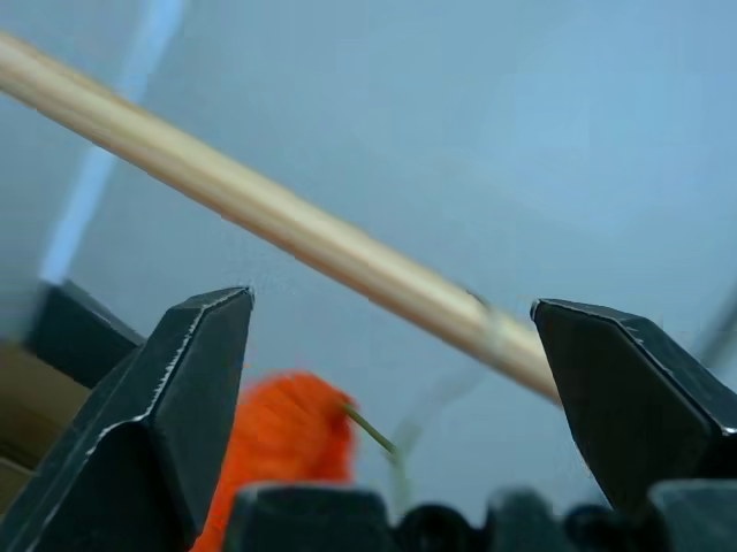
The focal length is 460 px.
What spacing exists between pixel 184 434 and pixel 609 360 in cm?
7.0

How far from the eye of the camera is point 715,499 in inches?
2.04

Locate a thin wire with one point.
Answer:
(371, 431)

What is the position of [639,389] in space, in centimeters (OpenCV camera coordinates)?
(4.4, 1.8, 7.1)

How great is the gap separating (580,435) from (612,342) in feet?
0.07

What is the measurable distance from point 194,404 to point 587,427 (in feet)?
0.23

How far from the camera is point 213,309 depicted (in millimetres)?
81

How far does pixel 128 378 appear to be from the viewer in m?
0.06

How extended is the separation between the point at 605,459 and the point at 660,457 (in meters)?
0.01

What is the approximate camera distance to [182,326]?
75 millimetres

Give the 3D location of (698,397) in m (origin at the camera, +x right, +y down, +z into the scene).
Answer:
(0.047, 0.017, 0.063)

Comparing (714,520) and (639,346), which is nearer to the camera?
(714,520)

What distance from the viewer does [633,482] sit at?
0.233 ft

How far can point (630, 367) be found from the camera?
0.07 meters

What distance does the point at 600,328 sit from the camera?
0.08m

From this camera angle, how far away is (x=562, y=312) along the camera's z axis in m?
0.10

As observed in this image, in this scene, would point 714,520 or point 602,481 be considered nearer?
point 714,520

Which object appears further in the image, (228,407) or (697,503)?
(228,407)
